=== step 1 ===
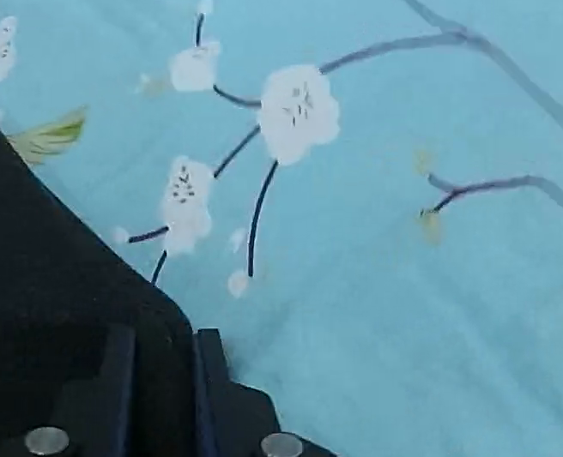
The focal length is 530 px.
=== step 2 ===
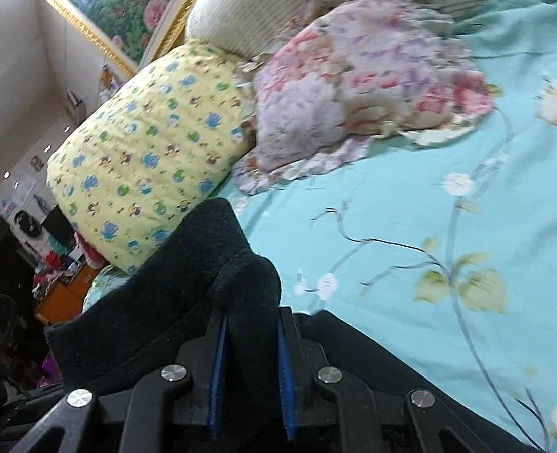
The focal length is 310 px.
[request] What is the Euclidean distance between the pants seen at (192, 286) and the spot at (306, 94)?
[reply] roughly 41.3 cm
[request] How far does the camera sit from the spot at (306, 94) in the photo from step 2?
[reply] Approximately 45.1 cm.
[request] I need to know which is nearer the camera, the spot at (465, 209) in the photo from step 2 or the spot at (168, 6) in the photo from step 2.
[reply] The nearer one is the spot at (465, 209) in the photo from step 2.
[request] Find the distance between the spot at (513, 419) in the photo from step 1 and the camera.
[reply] Somewhere near 12.0 cm.
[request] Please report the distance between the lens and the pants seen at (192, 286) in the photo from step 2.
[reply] It's roughly 11.6 cm from the lens.
